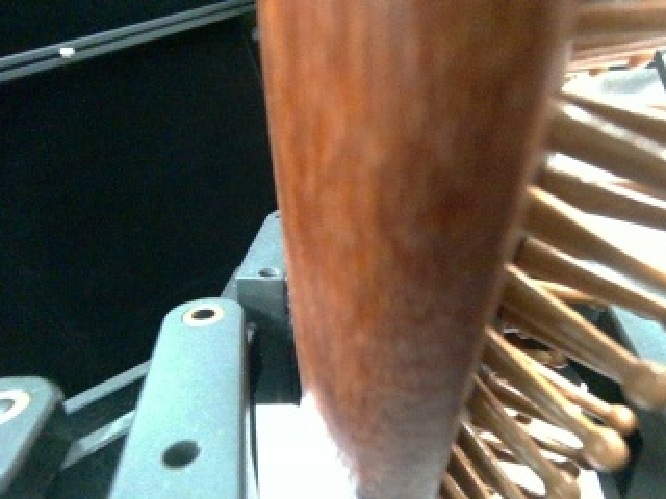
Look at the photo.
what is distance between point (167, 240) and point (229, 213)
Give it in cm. 18.6cm.
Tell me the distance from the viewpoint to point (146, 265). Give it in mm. 1215mm.
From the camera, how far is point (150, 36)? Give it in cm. 107.4cm.
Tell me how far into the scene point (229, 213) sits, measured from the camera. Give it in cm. 131.8cm.
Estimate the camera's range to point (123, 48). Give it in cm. 105.9cm.
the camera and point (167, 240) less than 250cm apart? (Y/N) Y.
